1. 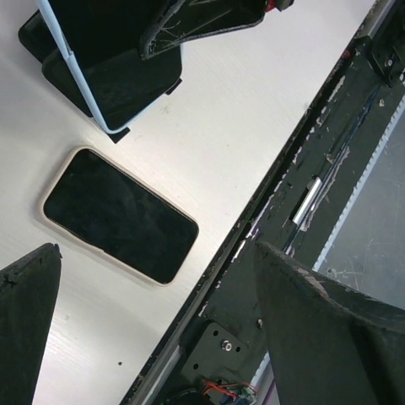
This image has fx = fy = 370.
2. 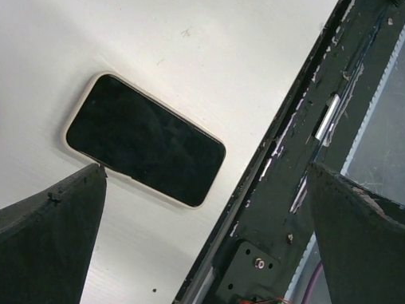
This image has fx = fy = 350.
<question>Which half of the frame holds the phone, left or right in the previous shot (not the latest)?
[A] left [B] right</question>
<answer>A</answer>
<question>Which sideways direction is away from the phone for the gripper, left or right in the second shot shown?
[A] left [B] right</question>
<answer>B</answer>
